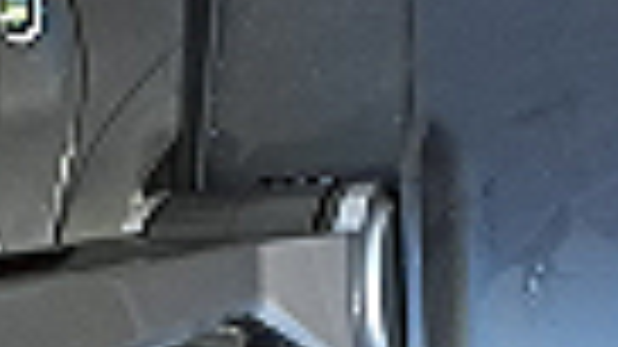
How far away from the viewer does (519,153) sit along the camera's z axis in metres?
0.396

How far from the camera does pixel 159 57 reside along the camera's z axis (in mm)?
512

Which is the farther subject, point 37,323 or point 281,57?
point 281,57

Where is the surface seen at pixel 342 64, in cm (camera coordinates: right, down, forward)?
(2.7, -8.6, 48.2)

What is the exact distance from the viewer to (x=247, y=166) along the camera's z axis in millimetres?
492

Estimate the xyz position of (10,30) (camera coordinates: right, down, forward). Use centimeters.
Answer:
(-28.9, -13.7, 56.9)

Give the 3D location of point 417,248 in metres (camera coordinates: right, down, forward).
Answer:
(0.068, 0.048, 0.375)

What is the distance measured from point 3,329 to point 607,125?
1.178 feet

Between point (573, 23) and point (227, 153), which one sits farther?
point (227, 153)

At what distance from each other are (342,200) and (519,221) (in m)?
0.121

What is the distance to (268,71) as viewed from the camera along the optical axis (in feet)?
1.661

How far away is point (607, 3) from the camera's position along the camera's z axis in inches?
15.32

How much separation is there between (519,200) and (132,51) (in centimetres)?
34.5

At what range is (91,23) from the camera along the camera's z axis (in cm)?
54.4

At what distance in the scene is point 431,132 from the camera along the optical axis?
16.42 inches

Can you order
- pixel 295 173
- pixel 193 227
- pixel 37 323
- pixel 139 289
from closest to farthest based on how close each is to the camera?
1. pixel 37 323
2. pixel 139 289
3. pixel 193 227
4. pixel 295 173

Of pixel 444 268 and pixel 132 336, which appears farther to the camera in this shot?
pixel 444 268

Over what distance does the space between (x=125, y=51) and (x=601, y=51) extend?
37.5 centimetres

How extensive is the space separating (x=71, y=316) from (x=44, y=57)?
458 millimetres

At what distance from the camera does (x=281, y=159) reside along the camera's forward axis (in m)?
0.482

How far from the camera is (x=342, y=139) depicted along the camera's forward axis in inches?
18.43

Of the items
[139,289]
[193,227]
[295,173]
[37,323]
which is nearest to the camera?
[37,323]

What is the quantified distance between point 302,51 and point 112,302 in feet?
1.155
